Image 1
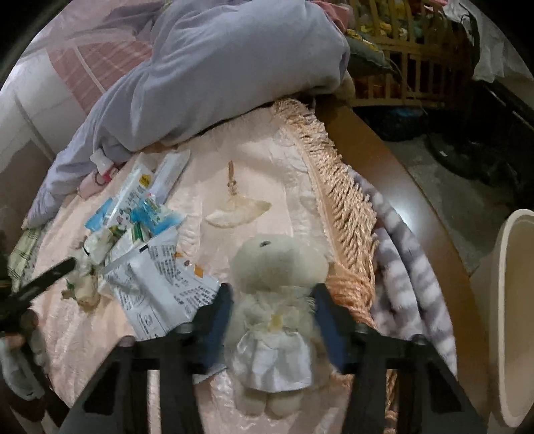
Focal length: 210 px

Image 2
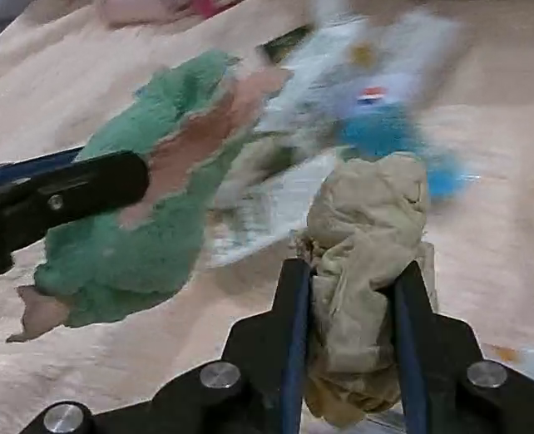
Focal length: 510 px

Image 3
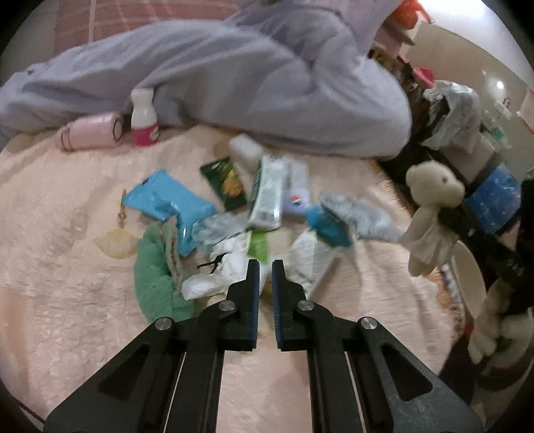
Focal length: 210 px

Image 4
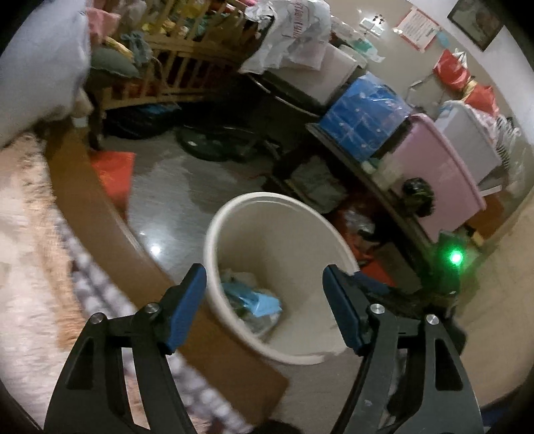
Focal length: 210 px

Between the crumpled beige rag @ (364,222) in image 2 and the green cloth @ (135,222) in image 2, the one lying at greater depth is the green cloth.
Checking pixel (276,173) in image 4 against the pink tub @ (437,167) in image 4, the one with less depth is the pink tub @ (437,167) in image 4.
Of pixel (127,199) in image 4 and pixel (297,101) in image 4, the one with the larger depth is pixel (297,101) in image 4.
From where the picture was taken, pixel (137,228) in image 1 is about 8.8 in away.
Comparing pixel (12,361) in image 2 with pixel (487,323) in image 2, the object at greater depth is pixel (12,361) in image 2.
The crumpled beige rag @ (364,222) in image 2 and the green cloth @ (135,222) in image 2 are 3.4 in apart.
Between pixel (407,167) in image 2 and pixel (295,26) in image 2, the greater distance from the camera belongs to pixel (295,26) in image 2.
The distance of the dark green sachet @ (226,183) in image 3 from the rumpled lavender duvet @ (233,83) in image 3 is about 6.3 in.
